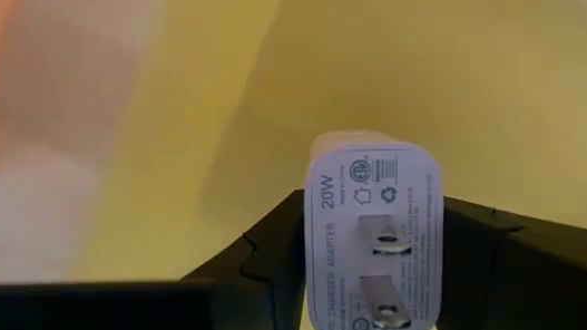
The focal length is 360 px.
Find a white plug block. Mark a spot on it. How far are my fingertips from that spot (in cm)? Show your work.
Where the fingertips would meet: at (359, 207), depth ≈ 10.9 cm
White plug block: at (373, 186), depth ≈ 7.5 cm
Ahead = object depth - fingertip depth = 7.5 - 10.9 = -3.4 cm
Right of the fingertips ≈ 0.0 cm
Down from the fingertips ≈ -1.0 cm
Straight-line distance = √(ahead² + right² + down²) = √((-3.4)² + 0.0² + (-1.0)²) = 3.5 cm
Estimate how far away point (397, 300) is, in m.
0.071
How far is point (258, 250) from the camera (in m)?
0.067
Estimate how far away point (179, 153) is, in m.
0.131
